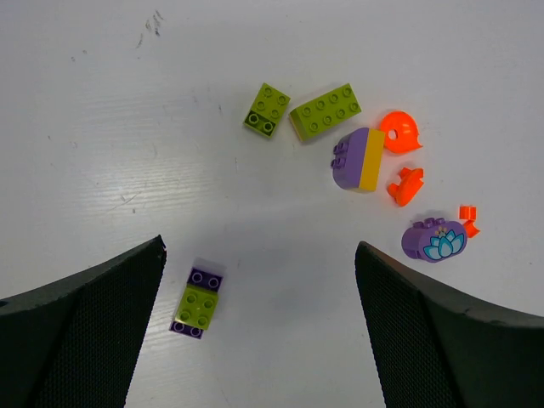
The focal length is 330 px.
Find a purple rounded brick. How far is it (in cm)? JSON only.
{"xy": [433, 240], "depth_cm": 35.8}
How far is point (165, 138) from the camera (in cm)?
32.9
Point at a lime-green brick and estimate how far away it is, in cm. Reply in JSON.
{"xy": [335, 106], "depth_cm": 32.6}
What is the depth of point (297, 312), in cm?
35.6
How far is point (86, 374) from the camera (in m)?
0.089
